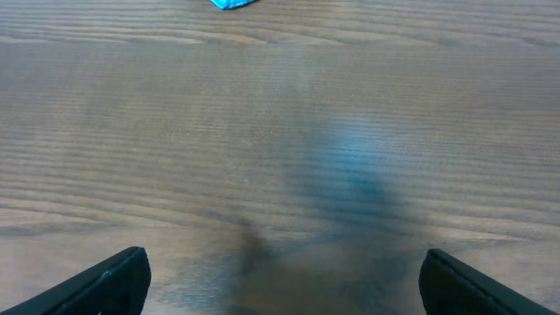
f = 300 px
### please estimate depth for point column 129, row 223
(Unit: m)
Estimated at 0.194 meters.

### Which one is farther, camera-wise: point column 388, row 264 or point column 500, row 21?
I think point column 500, row 21.

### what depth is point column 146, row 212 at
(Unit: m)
I'd estimate 0.198 meters.

